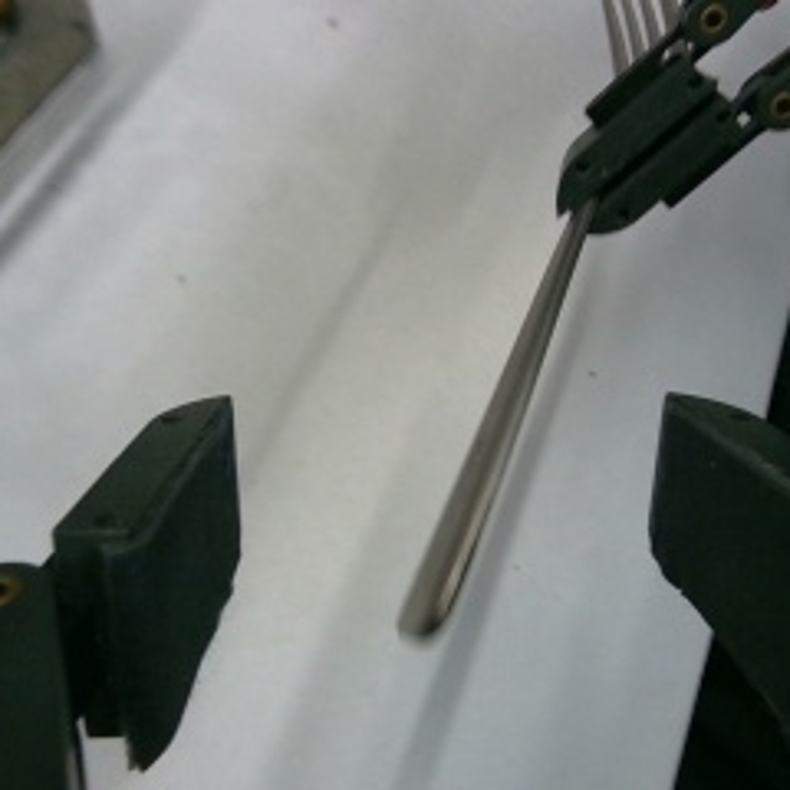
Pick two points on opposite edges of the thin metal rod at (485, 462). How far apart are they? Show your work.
Actual size ≈ 12.3 cm
Edge pixels: (417, 634), (589, 203)
Apparent size = √((589 − 417)² + (634 − 203)²) = 464 px
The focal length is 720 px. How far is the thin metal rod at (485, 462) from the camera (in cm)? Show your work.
Distance = focal length × actual size ÷ apparent size = 720 × 12.3 ÷ 464 = 19.1 cm
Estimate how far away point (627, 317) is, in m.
0.247
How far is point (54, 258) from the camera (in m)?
0.219
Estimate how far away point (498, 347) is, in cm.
23.5
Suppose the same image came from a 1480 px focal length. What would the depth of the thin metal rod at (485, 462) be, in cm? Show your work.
Distance = focal length × actual size ÷ apparent size = 1480 × 12.3 ÷ 464 = 39.2 cm
